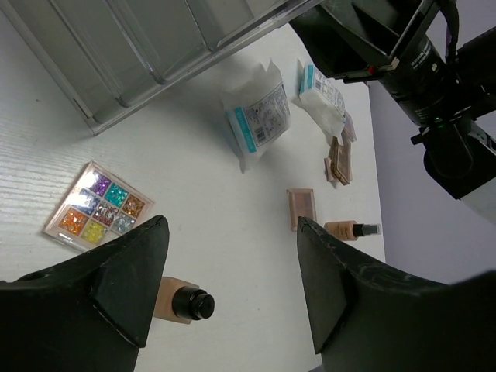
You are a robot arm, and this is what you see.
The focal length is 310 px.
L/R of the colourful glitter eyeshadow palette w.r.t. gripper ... left
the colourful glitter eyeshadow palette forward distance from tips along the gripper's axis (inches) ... 2.9
